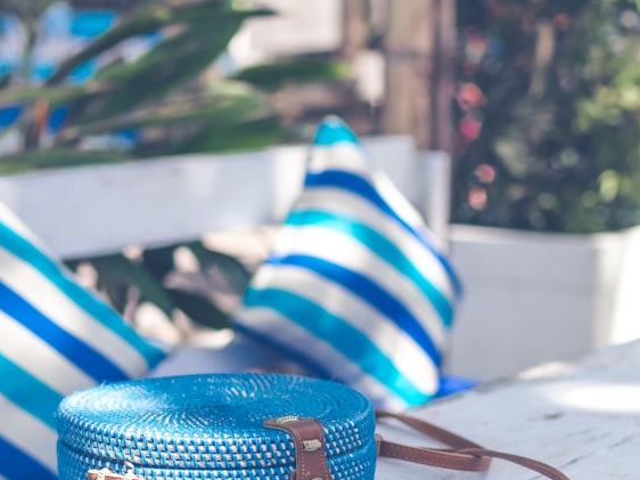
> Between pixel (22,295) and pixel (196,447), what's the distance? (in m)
0.5 m
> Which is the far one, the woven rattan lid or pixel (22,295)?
pixel (22,295)
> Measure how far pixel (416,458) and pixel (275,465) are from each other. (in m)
0.2 m
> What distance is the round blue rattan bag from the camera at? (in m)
1.5 m
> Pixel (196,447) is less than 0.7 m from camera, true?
no
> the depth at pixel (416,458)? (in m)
1.6 m
